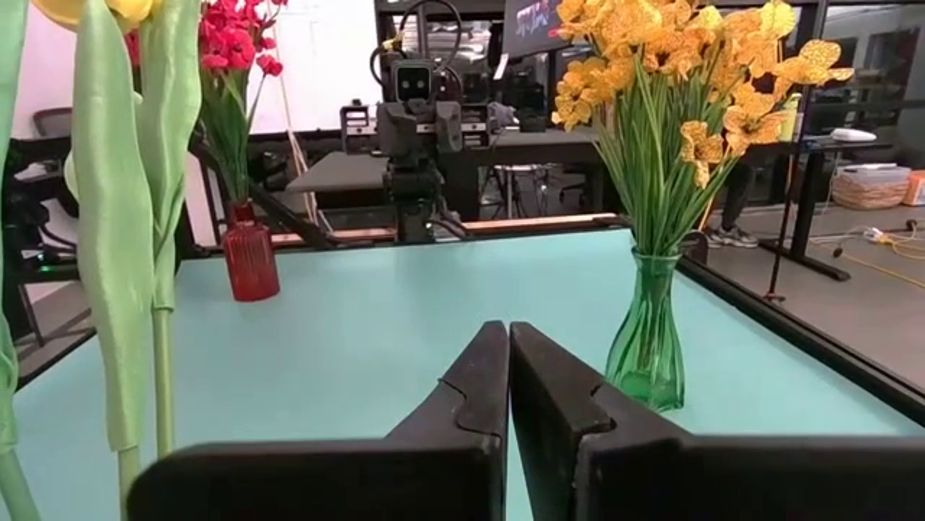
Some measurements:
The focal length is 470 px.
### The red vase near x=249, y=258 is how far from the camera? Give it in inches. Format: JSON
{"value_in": 22.7}

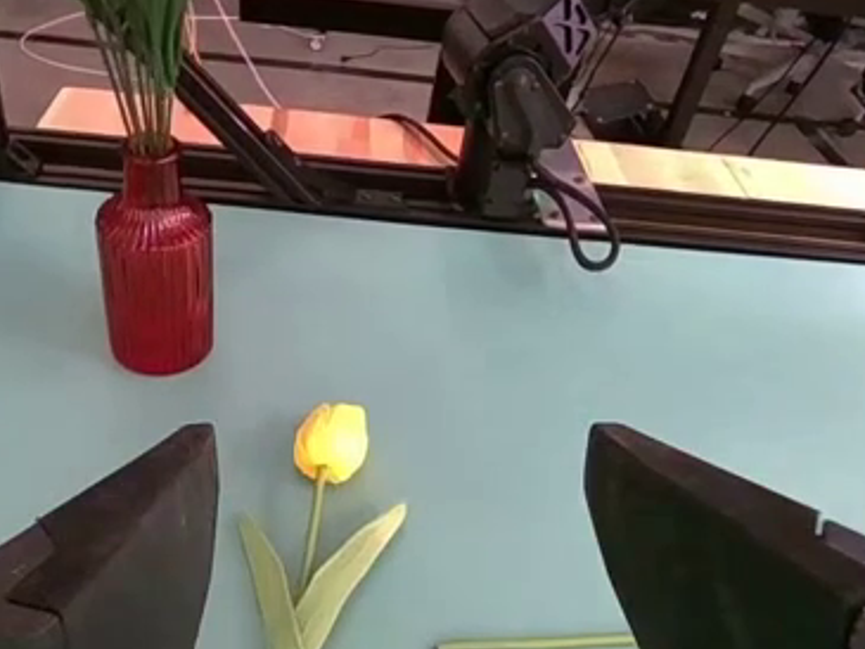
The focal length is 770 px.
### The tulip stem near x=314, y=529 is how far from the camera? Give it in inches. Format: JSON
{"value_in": 14.1}

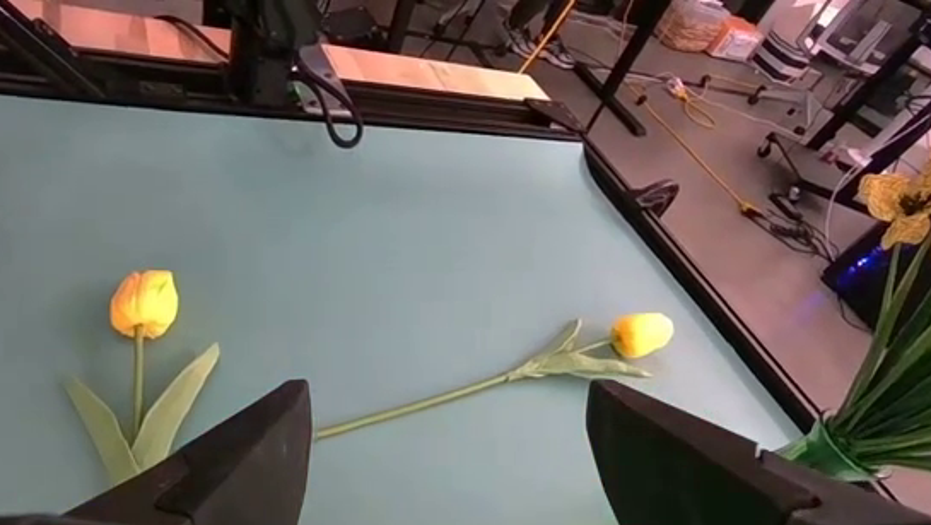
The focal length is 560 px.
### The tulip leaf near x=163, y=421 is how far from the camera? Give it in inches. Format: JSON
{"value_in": 10.8}

